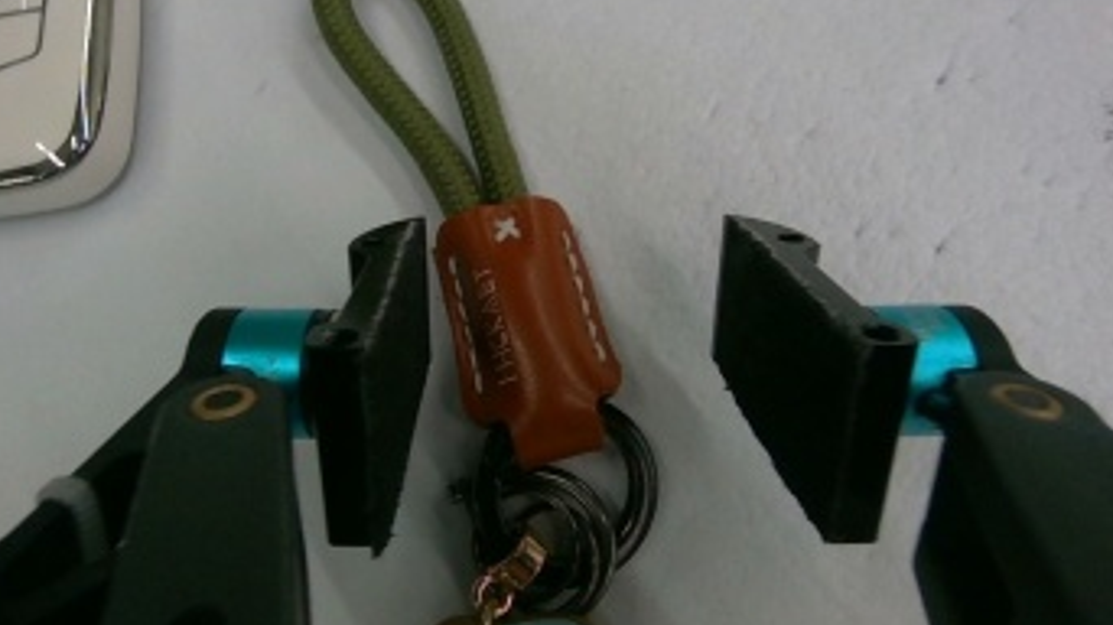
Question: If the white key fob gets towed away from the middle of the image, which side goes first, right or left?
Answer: left

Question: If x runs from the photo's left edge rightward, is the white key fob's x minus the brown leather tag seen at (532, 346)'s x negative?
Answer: yes

